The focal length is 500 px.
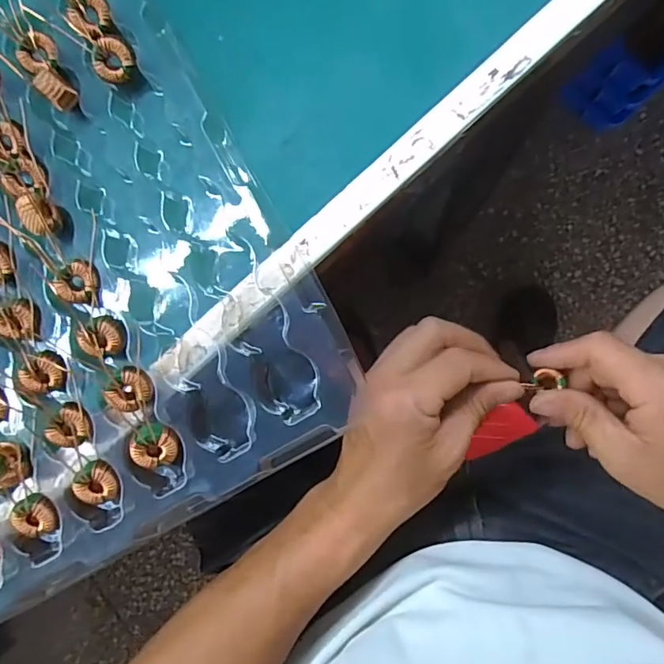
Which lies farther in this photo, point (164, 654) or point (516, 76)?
point (164, 654)

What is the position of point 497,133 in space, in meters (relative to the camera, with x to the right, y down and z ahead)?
(0.302, -0.362, 0.909)

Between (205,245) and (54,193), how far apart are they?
8.8 cm

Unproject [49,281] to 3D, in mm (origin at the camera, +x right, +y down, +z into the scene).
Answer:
(-145, -26, 256)

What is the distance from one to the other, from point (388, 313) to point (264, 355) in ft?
2.317

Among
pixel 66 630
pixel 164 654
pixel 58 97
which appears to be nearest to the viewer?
pixel 58 97

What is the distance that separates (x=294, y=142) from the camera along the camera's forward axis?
0.262 m

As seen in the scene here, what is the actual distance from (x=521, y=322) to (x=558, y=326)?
6.4cm

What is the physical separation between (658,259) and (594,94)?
1.027 ft

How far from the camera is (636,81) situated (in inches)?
28.97

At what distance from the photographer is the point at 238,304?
0.843 ft

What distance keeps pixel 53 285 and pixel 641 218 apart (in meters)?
0.975

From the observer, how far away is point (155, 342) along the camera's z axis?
25.7cm

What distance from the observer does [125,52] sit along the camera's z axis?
0.258 meters

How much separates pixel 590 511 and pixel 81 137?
1.339 feet

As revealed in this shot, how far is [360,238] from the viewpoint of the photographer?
90.4 centimetres

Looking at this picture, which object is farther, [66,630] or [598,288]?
[66,630]

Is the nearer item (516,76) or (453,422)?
(516,76)

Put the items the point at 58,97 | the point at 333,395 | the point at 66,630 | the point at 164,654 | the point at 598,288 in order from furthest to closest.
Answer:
the point at 66,630
the point at 598,288
the point at 164,654
the point at 58,97
the point at 333,395

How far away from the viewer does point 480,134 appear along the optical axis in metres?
0.910

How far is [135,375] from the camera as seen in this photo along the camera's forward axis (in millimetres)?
247

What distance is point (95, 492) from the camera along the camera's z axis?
9.82 inches

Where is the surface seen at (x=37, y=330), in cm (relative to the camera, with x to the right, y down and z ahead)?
(-15.2, -0.1, 25.8)
